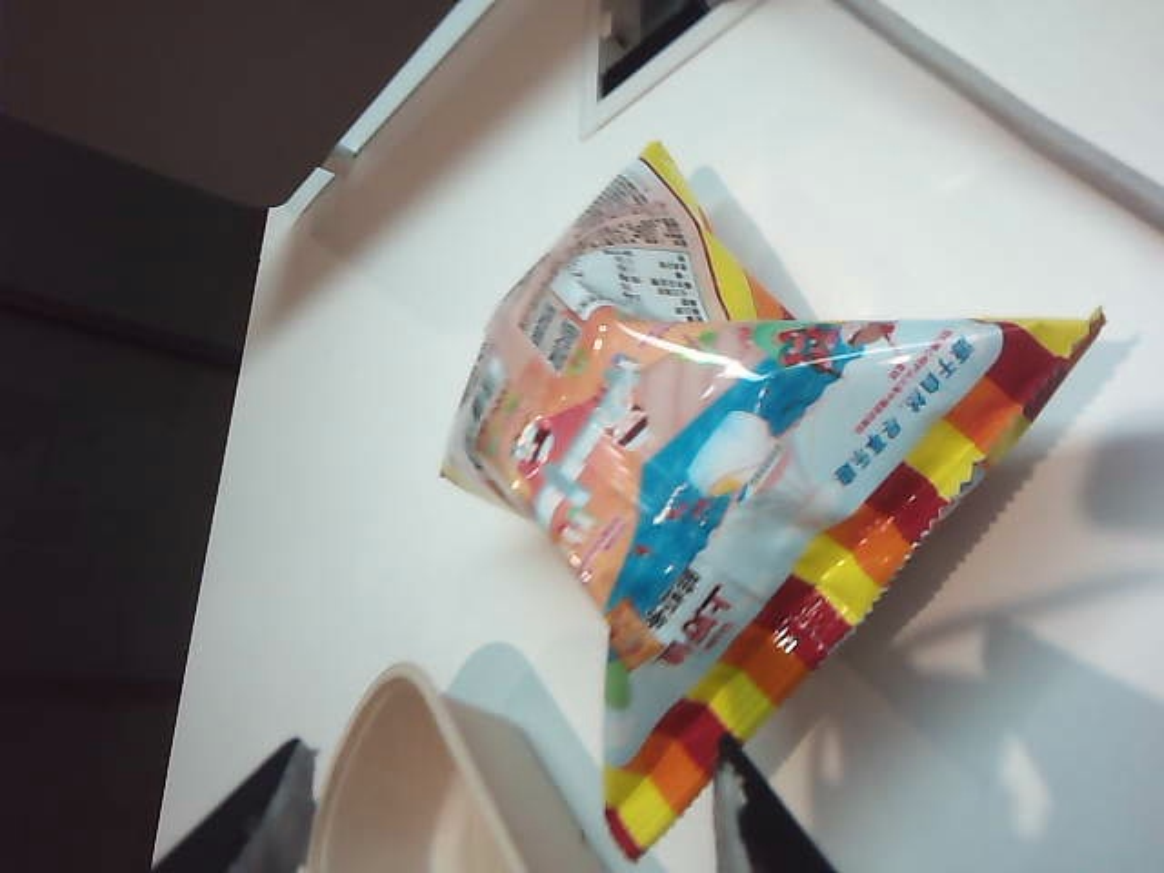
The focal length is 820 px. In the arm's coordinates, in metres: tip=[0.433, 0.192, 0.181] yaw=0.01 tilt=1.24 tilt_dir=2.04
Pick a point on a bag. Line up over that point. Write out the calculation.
Bag: pixel (728, 491)
Going straight down, the gripper lands at: (1073, 808)
Offset right in the picture ≈ -0.018 m
Offset up in the picture ≈ 0.054 m
Picture right, in the arm's axes = (cos(yaw), sin(yaw)) = (cos(0.01), sin(0.01)) = (1.000, 0.010)
Picture up, in the arm's axes = (-sin(yaw), cos(yaw)) = (-0.010, 1.000)
Move = offset right × picture right + offset up × picture up = -0.018 × (1.000, 0.010) + 0.054 × (-0.010, 1.000) = (-0.019, 0.054) m
Goal = tip + move = (0.433, 0.192) + (-0.019, 0.054) = (0.414, 0.246) m
Length of the move = √((-0.019)² + 0.054²) = 0.057 m
Already lined up (within 0.02 m)? 0.057 ≥ 0.02, so no
